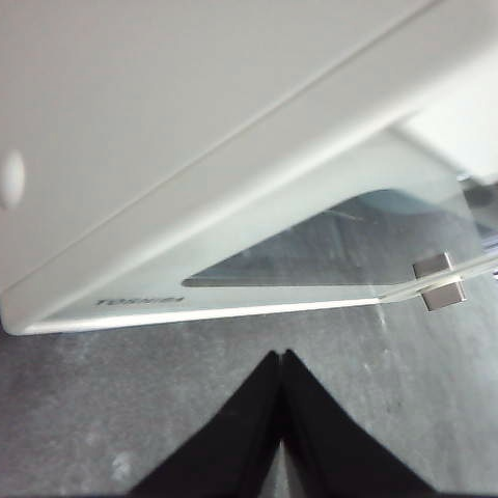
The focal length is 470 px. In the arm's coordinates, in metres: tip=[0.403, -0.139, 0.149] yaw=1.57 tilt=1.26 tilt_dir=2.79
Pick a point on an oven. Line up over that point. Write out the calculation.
Oven: pixel (149, 105)
Where the gripper would land: (49, 477)
Offset right in the image ≈ -0.058 m (measured parallel to the ground, though from here the point appears right of the landing spot)
Offset up in the image ≈ 0.046 m
Image right, in the arm's axes = (cos(yaw), sin(yaw)) = (cos(1.57), sin(1.57)) = (0.001, 1.000)
Image up, in the arm's axes = (-sin(yaw), cos(yaw)) = (-1.000, 0.001)
Move = offset right * image right + offset up * image up = -0.058 * (0.001, 1.000) + 0.046 * (-1.000, 0.001) = (-0.046, -0.058) m
Target = tip + move = (0.403, -0.139) + (-0.046, -0.058) = (0.357, -0.197) m
Length of the move = sqrt((-0.046)^2 + (-0.058)^2) = 0.074 m
Lined up to begin with (within 0.02 m)? 0.074 >= 0.02, so no
